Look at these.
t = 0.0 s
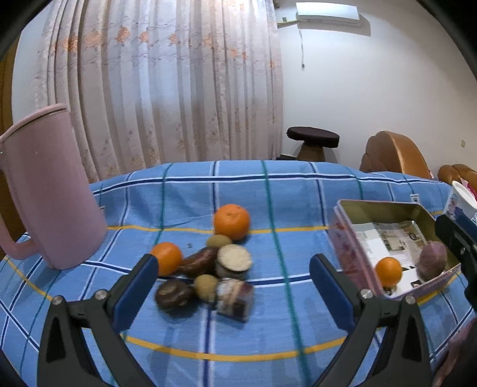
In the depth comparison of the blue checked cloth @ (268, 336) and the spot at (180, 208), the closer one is the blue checked cloth @ (268, 336).
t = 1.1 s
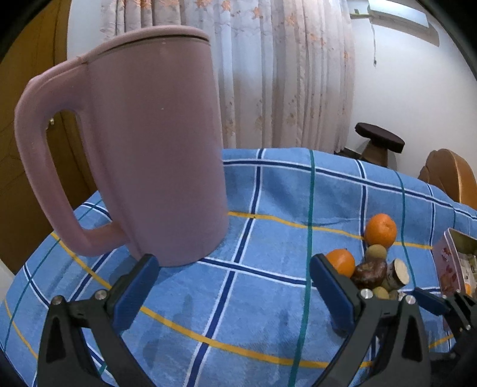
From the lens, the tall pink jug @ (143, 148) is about 10.8 cm away.
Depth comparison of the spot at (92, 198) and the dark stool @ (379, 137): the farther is the dark stool @ (379, 137).
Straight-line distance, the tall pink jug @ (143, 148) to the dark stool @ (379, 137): 197.4 cm.
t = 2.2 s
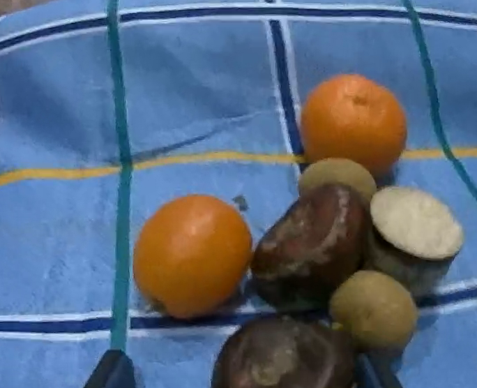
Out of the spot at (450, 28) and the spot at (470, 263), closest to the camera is the spot at (470, 263).
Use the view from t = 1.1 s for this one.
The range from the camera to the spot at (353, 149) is 201.8 cm.
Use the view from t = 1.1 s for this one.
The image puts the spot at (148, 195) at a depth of 12.8 cm.
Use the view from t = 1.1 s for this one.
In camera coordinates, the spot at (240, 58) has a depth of 74.9 cm.
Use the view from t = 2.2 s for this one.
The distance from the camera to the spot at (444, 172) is 18.8 cm.
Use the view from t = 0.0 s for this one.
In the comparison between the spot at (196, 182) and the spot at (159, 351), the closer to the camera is the spot at (159, 351).
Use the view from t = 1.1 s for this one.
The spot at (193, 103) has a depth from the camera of 11.3 cm.
